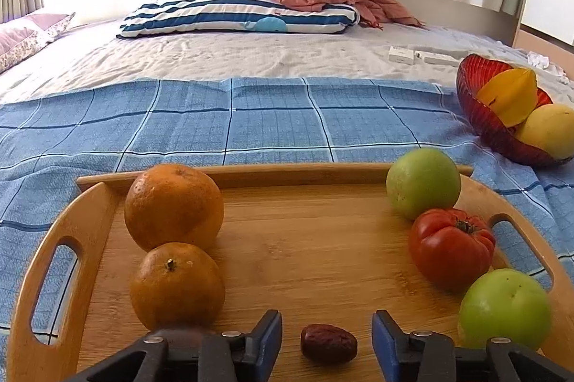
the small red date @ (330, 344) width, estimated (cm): 3.1
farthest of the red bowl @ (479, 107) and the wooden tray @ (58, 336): red bowl
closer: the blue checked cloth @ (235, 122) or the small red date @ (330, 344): small red date
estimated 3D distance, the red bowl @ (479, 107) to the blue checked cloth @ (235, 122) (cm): 30.2
